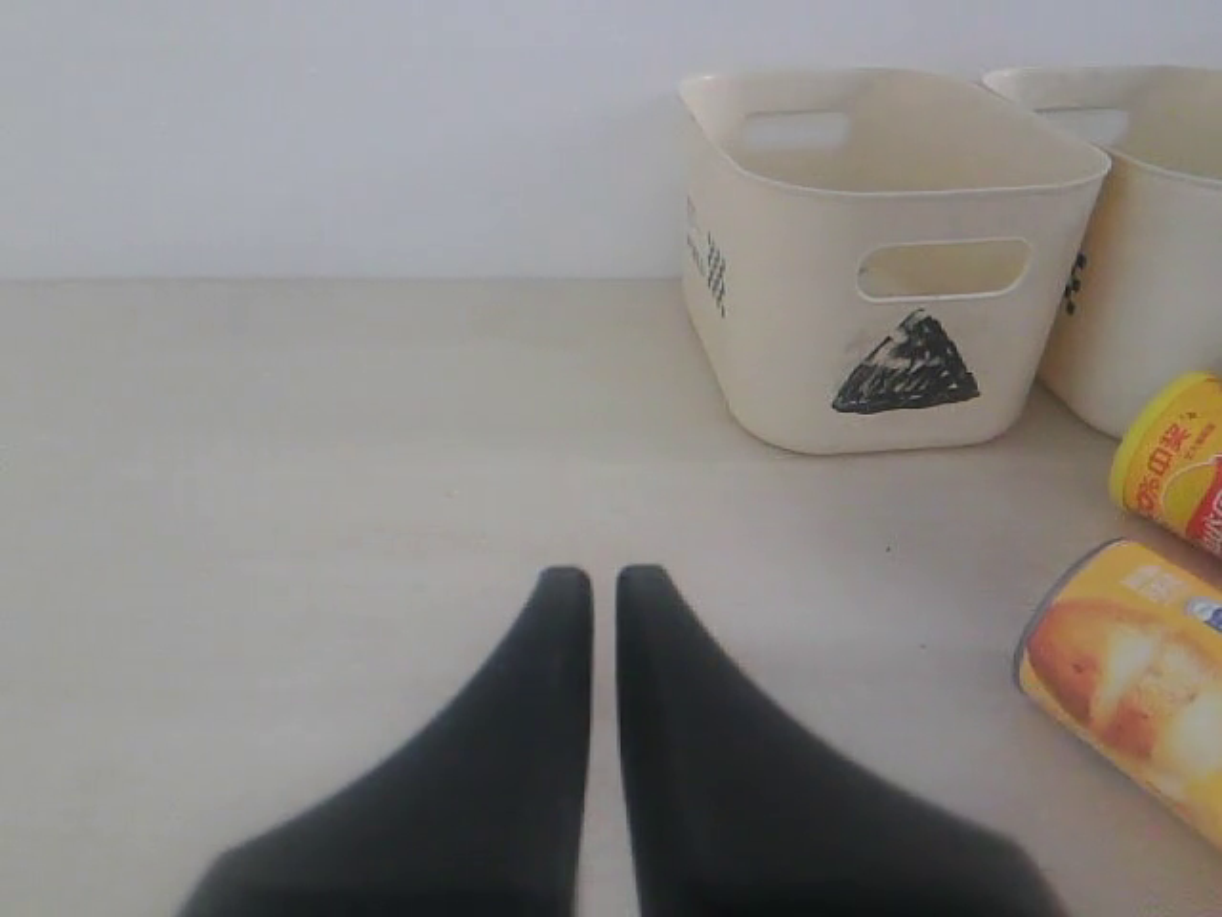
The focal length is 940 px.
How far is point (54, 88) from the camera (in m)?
0.610
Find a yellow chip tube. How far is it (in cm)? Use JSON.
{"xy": [1135, 681], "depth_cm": 28.9}
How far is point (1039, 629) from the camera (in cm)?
31.7
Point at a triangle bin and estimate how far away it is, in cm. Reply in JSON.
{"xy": [871, 247], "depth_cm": 40.1}
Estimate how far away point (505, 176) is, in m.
0.645
